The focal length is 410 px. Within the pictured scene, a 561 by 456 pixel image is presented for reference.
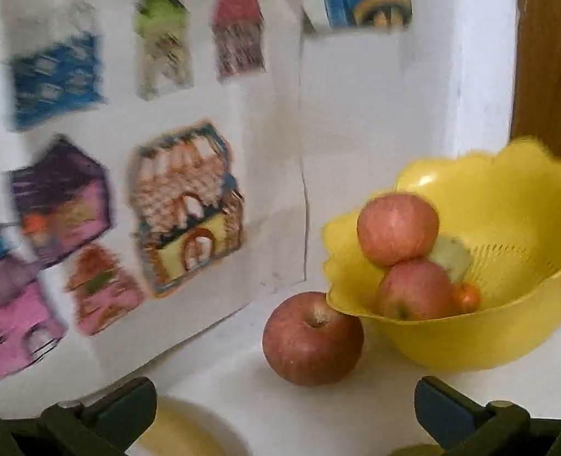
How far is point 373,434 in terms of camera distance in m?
0.25

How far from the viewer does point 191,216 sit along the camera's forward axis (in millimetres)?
270

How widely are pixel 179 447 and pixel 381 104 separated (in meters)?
0.31

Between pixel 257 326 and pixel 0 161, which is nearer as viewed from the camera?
pixel 0 161

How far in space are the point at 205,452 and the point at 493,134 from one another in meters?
0.41

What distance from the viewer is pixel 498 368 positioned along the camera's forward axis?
0.29 meters

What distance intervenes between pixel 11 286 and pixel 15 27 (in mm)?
148

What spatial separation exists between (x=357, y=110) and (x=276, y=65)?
0.09 meters

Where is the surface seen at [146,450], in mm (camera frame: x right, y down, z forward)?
(-95, 151, 245)

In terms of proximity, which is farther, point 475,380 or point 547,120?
point 547,120

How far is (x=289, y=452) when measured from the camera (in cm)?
24.8

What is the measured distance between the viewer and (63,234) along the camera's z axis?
0.714 feet

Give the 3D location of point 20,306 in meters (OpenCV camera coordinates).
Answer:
(-0.160, 0.043, 0.213)

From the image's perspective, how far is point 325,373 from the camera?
10.77 inches

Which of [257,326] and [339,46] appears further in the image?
[257,326]

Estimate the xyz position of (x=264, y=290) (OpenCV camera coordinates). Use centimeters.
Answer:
(-1.4, 5.2, 34.0)

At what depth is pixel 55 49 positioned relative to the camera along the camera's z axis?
18.2cm

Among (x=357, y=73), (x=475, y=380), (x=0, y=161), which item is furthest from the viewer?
(x=357, y=73)

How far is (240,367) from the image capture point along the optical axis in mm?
315

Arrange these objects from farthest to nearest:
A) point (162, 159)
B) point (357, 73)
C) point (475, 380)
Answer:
1. point (357, 73)
2. point (475, 380)
3. point (162, 159)

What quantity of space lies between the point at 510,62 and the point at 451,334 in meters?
0.30

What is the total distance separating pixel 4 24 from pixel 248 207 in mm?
205

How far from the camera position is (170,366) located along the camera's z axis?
0.30 meters
